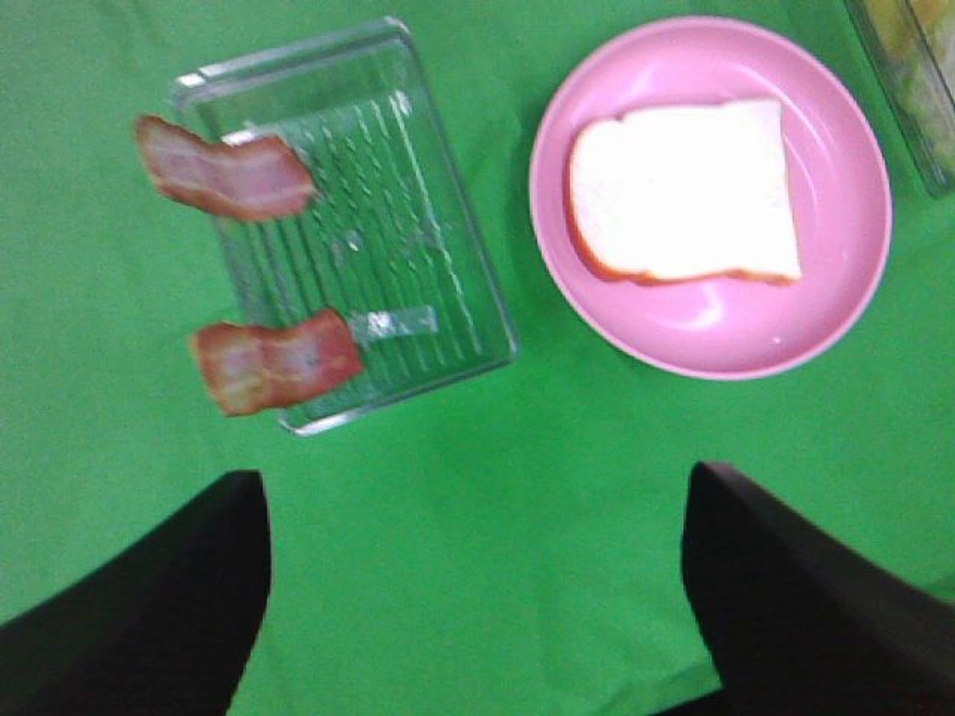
Operator: To get rid of the bacon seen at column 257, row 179 with a single half-width crop, which side should I cut away, left or right?
Robot: left
Operator: Relative to the bacon, is the camera's pointing error a leftward one?
Robot: no
